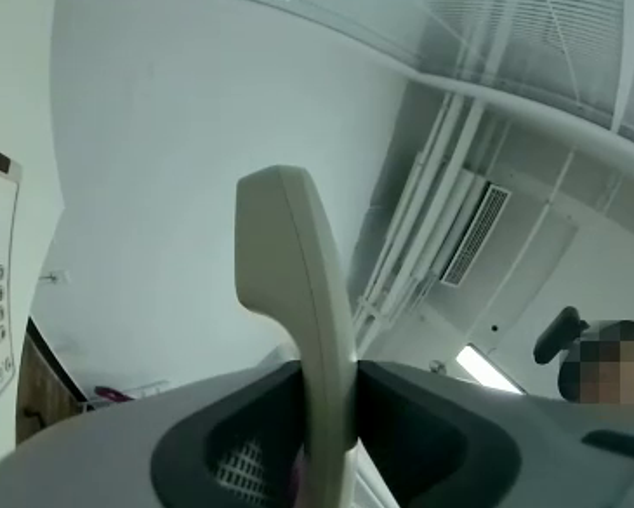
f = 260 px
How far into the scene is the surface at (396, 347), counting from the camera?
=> roughly 2.87 m
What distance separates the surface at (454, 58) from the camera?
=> roughly 0.86 m
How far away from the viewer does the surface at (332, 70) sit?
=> roughly 1.21 m
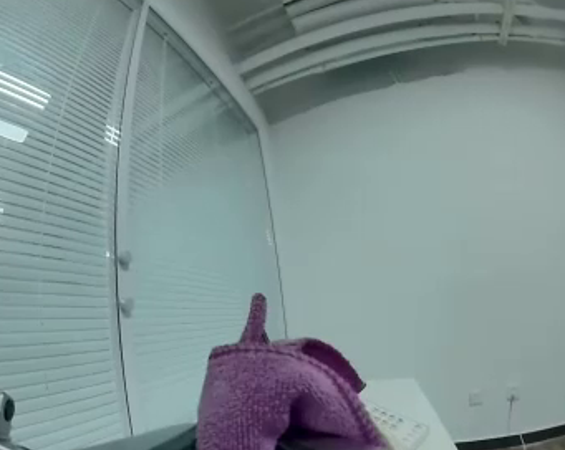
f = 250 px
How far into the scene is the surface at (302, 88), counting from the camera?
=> roughly 2.13 m
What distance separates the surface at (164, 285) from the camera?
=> roughly 0.63 m
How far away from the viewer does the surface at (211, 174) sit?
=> roughly 1.07 m
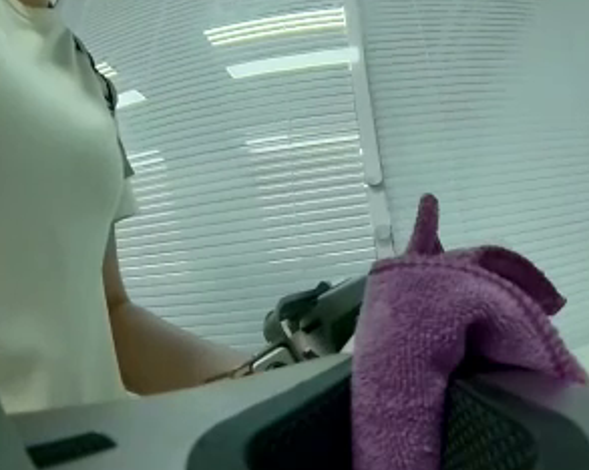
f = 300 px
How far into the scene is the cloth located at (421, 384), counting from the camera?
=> roughly 0.07 m
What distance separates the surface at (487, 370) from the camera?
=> roughly 0.07 m
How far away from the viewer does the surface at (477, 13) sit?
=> roughly 0.57 m
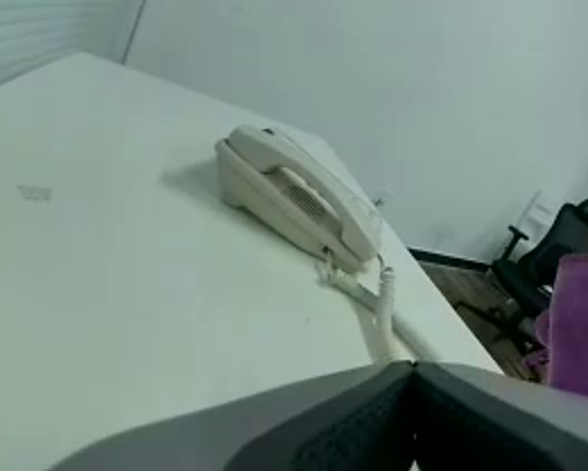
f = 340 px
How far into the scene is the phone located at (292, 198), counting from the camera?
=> roughly 0.38 m
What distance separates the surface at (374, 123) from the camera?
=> roughly 1.59 m
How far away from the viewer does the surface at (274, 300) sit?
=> roughly 0.31 m
